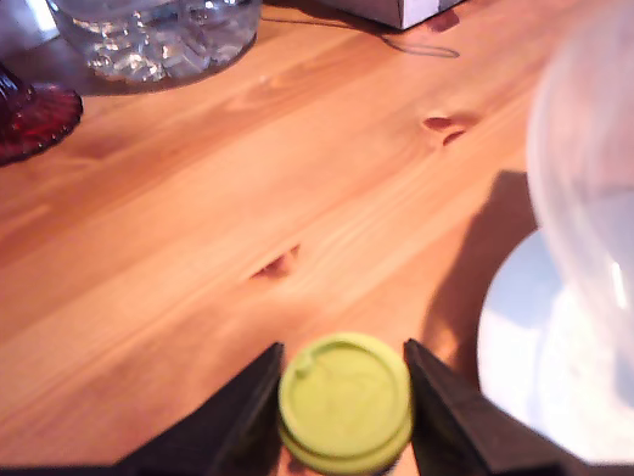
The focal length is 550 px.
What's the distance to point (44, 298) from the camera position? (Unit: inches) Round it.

10

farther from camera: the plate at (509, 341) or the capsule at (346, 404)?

plate

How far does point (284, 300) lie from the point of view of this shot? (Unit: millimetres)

253

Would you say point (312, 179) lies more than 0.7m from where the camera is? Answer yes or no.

No

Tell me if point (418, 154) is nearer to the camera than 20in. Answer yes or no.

Yes

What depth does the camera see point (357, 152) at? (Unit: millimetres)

325

